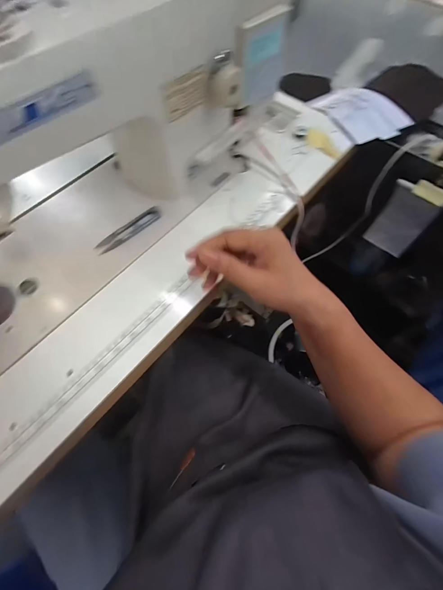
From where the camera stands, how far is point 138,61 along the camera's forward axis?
26.8 centimetres

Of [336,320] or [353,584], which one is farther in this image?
[336,320]

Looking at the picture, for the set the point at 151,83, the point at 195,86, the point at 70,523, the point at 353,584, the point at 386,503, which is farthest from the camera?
the point at 70,523

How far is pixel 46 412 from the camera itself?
29.5 centimetres

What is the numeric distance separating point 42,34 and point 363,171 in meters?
0.746

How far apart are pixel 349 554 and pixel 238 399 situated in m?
0.275

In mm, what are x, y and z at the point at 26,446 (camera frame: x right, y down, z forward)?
(-194, 151, 280)

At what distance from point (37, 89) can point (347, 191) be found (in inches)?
31.15

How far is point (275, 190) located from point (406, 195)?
285mm

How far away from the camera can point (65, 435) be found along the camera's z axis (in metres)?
0.286

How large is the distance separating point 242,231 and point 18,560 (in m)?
0.672

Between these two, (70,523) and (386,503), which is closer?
(386,503)

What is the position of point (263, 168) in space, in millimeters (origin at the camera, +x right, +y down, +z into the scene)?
(68, -203, 454)

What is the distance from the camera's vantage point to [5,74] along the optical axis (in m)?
0.199

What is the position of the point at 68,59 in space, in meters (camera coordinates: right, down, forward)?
(-0.122, -0.189, 0.226)

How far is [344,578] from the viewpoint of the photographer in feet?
0.541

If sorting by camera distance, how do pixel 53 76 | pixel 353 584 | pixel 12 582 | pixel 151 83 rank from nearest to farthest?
pixel 353 584, pixel 53 76, pixel 151 83, pixel 12 582

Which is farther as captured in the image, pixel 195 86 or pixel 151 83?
pixel 195 86

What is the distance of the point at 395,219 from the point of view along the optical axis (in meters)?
0.581

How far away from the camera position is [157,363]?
46.2 cm

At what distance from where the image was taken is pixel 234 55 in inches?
13.07

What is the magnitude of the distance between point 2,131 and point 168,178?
0.210m

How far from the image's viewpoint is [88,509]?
400mm
